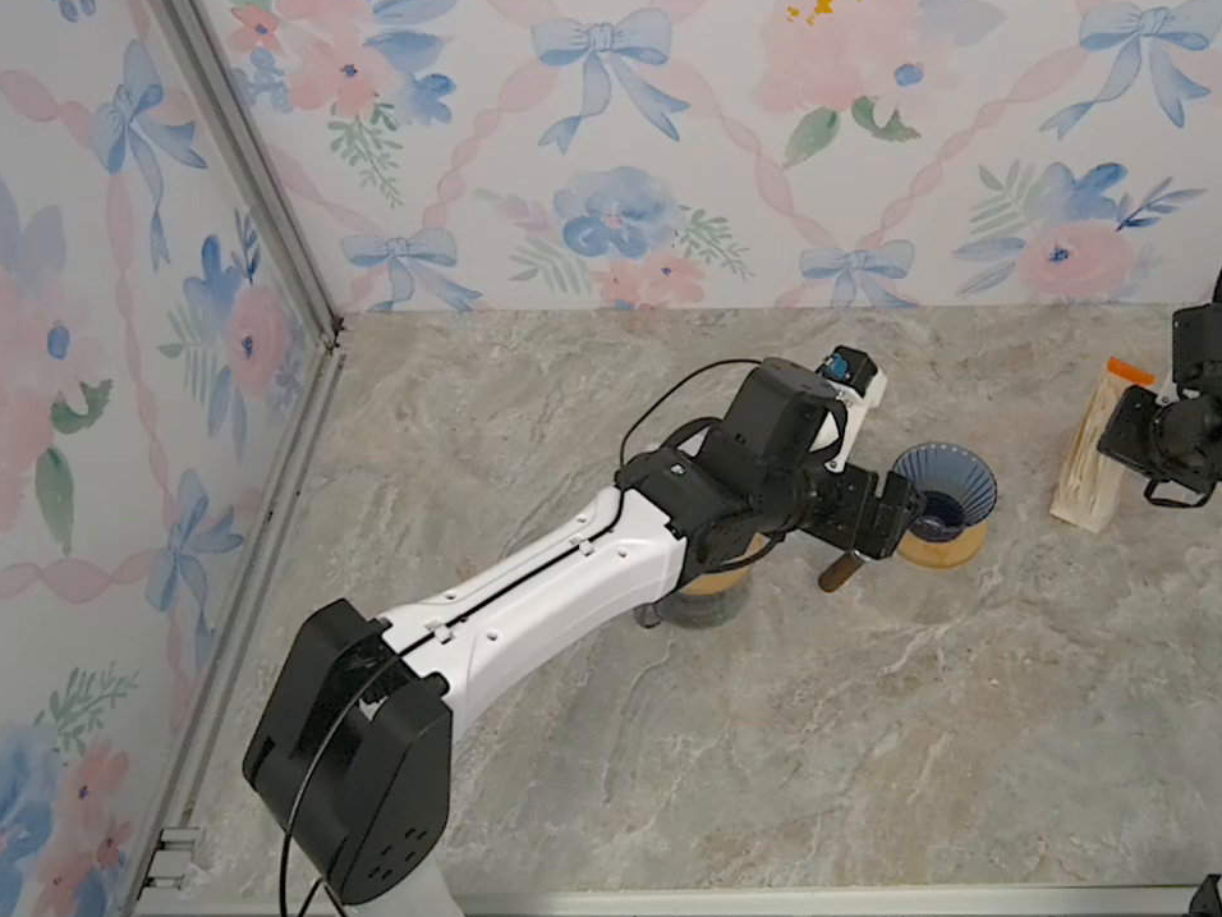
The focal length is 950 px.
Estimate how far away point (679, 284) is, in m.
1.223
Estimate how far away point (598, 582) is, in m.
0.534
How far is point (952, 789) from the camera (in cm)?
86.0
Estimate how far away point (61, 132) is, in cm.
78.3
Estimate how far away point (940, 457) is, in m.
0.903
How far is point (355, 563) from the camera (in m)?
1.006
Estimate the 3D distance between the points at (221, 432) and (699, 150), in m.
0.610
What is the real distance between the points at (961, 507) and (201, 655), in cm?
78.4
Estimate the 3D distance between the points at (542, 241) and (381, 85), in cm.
25.3
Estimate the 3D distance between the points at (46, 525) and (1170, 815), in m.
0.970
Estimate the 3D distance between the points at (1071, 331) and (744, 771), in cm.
70.6
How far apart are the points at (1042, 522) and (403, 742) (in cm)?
78.6
